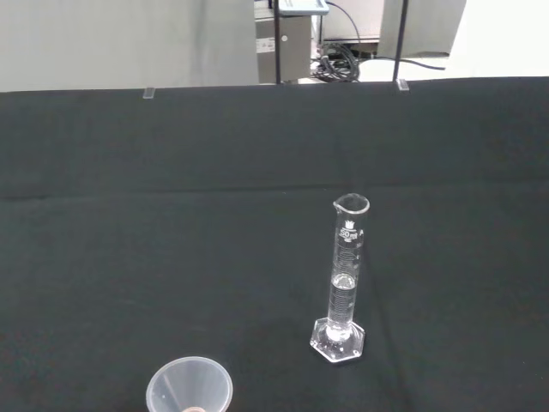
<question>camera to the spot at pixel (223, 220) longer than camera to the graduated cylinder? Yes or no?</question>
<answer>Yes</answer>
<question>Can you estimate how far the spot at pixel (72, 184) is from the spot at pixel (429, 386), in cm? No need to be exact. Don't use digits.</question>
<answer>Fifty-seven centimetres</answer>
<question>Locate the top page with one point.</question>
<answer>Can't see any top page</answer>
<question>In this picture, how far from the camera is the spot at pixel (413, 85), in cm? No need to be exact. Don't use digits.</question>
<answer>One hundred five centimetres</answer>
